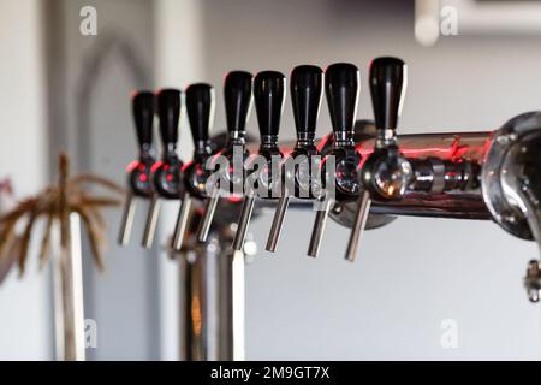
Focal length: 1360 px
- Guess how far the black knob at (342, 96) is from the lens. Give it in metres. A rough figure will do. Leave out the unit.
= 1.48
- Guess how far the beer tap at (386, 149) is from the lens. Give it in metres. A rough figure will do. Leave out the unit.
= 1.40
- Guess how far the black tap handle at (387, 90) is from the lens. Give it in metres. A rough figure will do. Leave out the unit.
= 1.41
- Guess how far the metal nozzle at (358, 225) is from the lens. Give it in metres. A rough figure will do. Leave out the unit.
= 1.42
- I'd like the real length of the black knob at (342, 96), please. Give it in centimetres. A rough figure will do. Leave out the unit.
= 8
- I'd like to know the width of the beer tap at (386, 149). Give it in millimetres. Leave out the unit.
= 42
